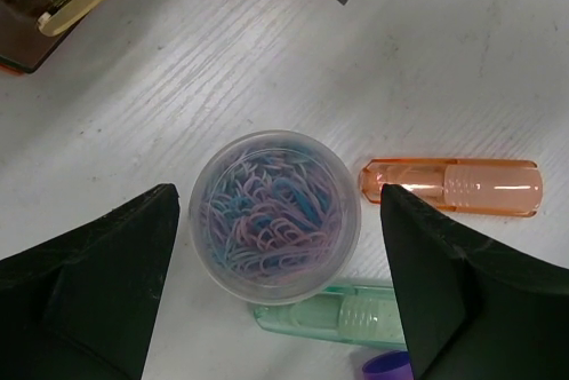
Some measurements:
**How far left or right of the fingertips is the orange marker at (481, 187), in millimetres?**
right 92

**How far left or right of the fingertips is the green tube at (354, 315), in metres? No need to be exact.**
right 0.03

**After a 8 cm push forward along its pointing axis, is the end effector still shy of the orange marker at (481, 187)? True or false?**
False.

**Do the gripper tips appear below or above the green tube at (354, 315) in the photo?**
Above.

